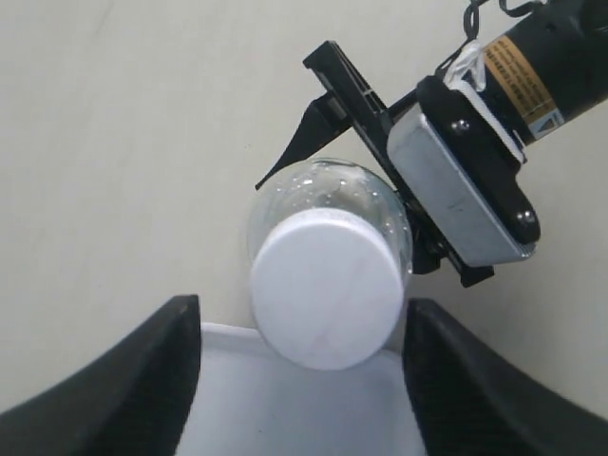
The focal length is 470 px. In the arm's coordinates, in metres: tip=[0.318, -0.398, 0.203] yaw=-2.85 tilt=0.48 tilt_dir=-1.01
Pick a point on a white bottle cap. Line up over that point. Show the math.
White bottle cap: pixel (325, 288)
Spot straight below the gripper: (311, 328)
Error right in the image ~ 0.004 m
Error up in the image ~ 0.011 m
Image right, in the arm's axes = (cos(yaw), sin(yaw)) = (cos(-2.85), sin(-2.85)) = (-0.958, -0.287)
Image up, in the arm's axes = (-sin(yaw), cos(yaw)) = (0.287, -0.958)
Move = error right * image right + error up * image up = 0.004 * (-0.958, -0.287) + 0.011 * (0.287, -0.958) = (-0.001, -0.012) m
New position = tip + move = (0.318, -0.398) + (-0.001, -0.012) = (0.317, -0.410) m
Distance to move = sqrt((-0.001)**2 + (-0.012)**2) = 0.012 m
Lined up to begin with (within 0.02 m)? 0.012 < 0.02, so yes
